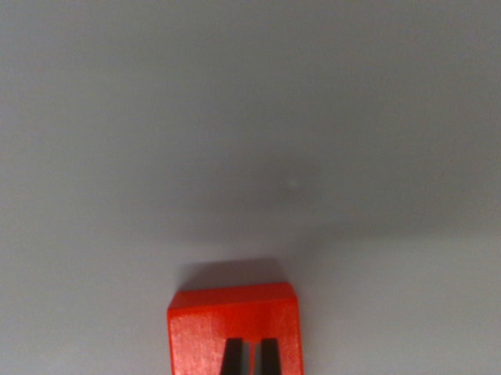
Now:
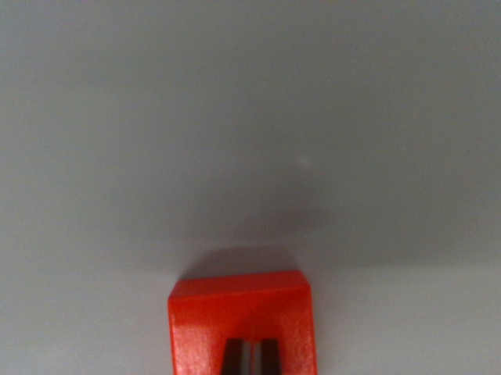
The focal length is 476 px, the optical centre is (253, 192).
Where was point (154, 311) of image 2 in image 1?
[154, 320]
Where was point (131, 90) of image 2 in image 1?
[134, 116]
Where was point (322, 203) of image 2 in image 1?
[310, 220]
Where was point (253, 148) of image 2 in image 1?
[246, 169]
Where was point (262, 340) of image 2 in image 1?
moved
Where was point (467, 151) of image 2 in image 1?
[443, 172]
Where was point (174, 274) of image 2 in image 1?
[173, 286]
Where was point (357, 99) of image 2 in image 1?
[341, 125]
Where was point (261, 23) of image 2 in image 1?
[253, 55]
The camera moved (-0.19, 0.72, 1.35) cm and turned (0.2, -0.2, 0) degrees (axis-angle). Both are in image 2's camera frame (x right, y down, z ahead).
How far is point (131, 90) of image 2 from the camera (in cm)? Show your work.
Match in image 1: (134, 116)
Lens distortion: small
With the camera's turn undone = (134, 116) rotated by (-0.2, 0.2, 0) degrees = (136, 118)
Shift in y = 118 - 90 = 28 px
Pixels from centre = 118 - 192 = -74 px
Depth = (focal length * move down - pixels from centre * move ahead) / shift = (476 * 0.72 - (-74) * 1.35) / 28 = (342.72 - (-99.9)) / 28 = 442.62 / 28 = 15.8 cm
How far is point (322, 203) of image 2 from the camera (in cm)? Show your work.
Match in image 1: (310, 220)
Lens distortion: small
With the camera's turn undone = (310, 220) rotated by (-0.2, 0.2, 0) degrees = (312, 222)
Shift in y = 222 - 203 = 19 px
Pixels from centre = 222 - 192 = 30 px
Depth = (focal length * move down - pixels from centre * move ahead) / shift = (476 * 0.72 - 30 * 1.35) / 19 = (342.72 - 40.5) / 19 = 302.22 / 19 = 15.9 cm
